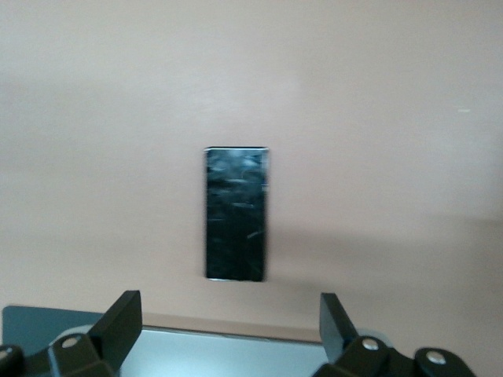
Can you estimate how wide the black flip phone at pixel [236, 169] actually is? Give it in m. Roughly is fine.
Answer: 0.07 m.
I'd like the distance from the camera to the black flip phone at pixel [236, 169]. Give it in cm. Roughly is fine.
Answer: 36 cm.
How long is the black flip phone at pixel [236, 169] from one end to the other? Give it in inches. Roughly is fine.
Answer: 6 in.
